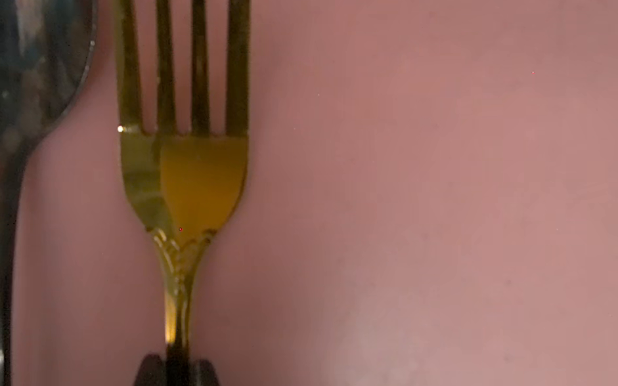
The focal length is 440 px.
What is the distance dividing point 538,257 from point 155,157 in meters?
0.080

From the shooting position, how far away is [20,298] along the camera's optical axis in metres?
0.088

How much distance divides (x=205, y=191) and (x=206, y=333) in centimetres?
3.2

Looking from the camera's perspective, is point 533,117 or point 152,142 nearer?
point 152,142

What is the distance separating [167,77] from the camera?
0.082 meters

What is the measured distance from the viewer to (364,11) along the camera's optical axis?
91 mm

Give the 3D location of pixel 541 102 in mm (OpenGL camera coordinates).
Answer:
(44, 18, -103)

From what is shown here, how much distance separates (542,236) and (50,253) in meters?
0.102

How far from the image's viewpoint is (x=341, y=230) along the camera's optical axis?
10.0 centimetres

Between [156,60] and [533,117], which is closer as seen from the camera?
[156,60]

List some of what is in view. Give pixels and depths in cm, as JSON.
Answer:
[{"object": "gold fork", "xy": [201, 181], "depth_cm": 8.4}]

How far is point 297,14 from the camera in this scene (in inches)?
3.47

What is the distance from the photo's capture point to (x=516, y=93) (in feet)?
0.332

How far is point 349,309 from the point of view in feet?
0.342

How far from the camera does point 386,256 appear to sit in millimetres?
103

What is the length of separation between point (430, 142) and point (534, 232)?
1.08 inches

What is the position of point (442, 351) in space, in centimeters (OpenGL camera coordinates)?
(2.6, -3.0, -11.0)
